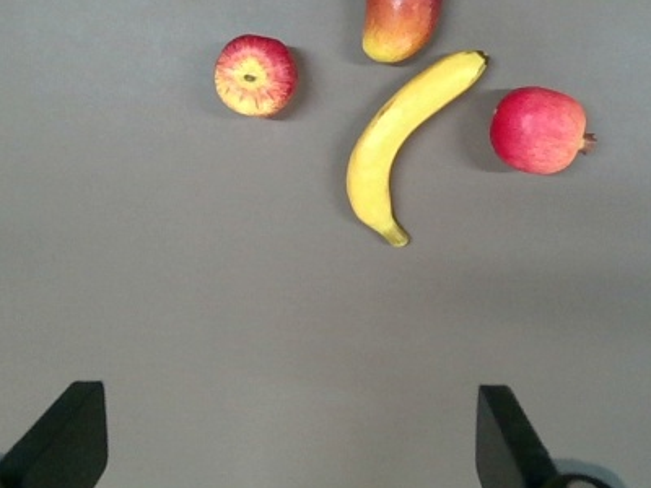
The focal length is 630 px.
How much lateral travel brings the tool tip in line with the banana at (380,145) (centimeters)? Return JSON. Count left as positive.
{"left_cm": -5.3}
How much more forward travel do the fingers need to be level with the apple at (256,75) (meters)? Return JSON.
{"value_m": 0.382}
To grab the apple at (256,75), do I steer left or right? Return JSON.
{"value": "left"}
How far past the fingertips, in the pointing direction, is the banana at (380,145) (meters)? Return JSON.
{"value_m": 0.402}
